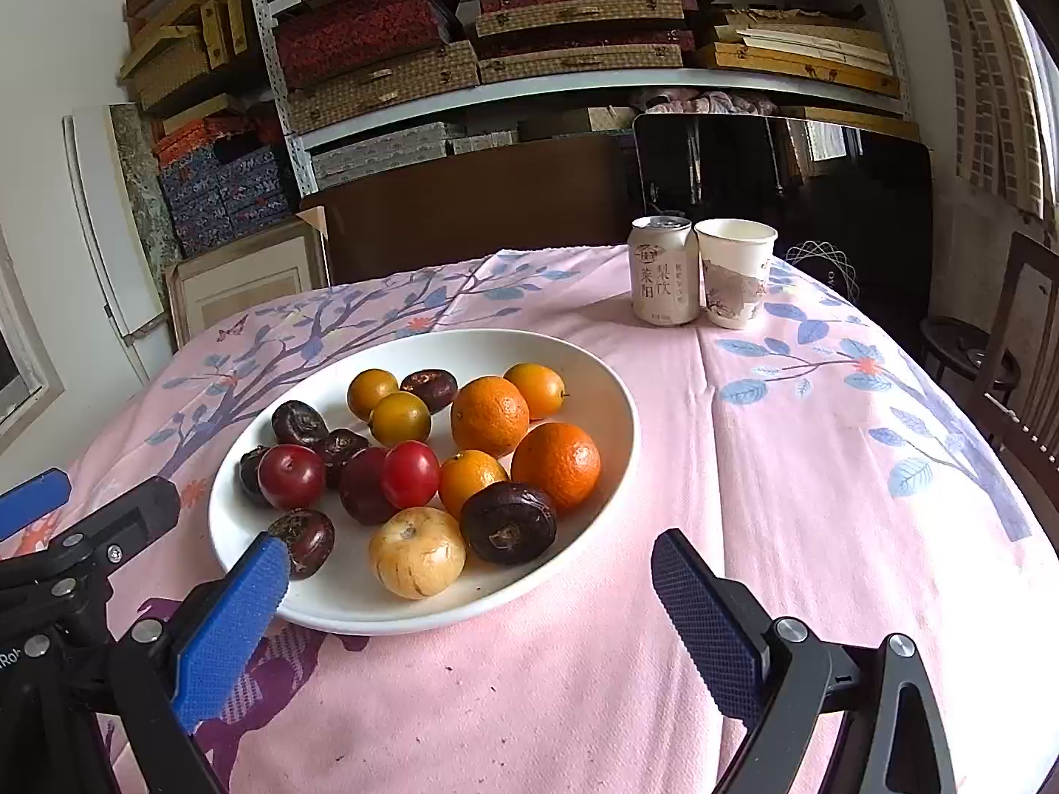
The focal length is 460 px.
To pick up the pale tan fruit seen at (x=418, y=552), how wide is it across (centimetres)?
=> 4.0 centimetres
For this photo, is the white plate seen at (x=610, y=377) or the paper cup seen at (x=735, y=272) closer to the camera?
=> The white plate
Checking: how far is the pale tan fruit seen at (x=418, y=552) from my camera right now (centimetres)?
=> 17.7 centimetres
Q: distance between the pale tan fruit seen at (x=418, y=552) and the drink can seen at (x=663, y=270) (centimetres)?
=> 30.3 centimetres
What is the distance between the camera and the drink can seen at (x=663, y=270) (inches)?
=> 13.6 inches
